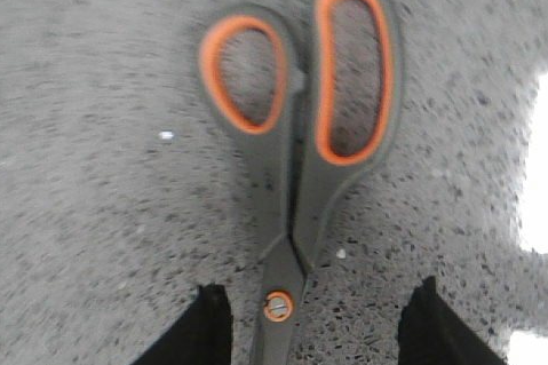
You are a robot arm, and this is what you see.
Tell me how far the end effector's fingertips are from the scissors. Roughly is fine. 9 centimeters.
